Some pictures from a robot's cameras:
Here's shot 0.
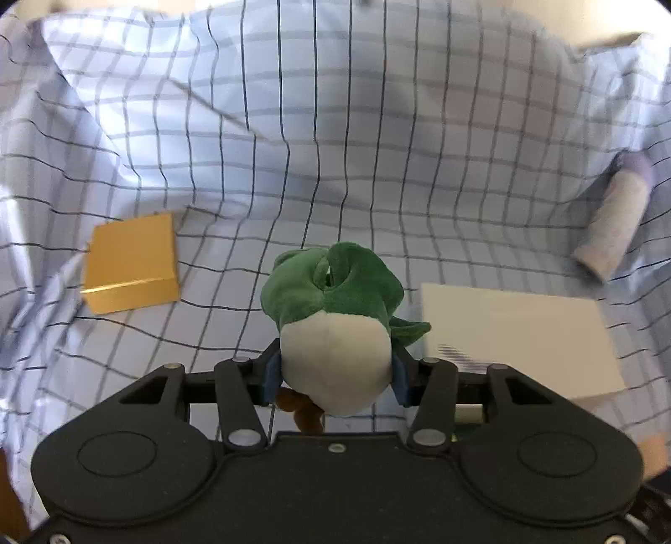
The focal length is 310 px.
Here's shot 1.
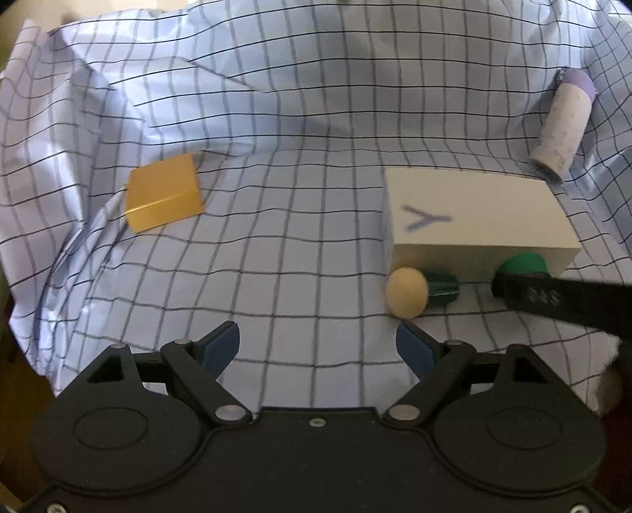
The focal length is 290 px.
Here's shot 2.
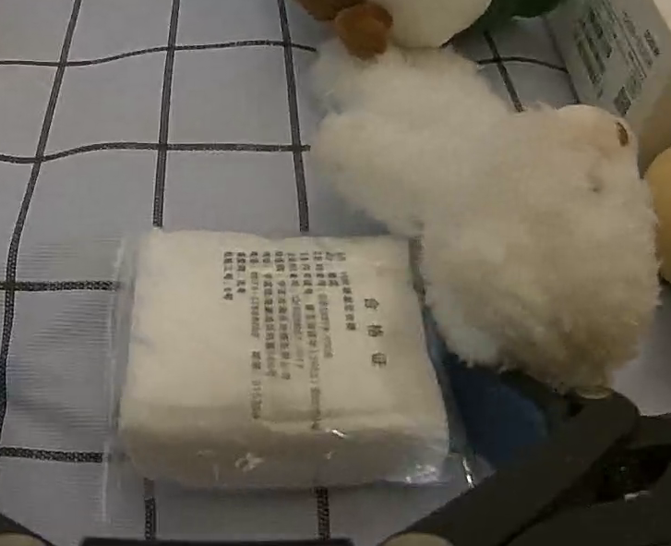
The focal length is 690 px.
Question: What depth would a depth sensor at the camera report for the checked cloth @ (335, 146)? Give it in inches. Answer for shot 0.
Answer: 11.9 inches

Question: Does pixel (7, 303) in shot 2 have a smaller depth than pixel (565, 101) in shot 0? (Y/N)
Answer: Y

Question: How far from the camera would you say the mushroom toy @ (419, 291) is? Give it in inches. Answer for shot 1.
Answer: 7.7 inches

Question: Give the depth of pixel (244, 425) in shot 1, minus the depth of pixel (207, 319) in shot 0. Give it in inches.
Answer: -6.9 inches

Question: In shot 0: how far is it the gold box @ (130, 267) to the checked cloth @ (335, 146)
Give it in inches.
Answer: 8.8 inches

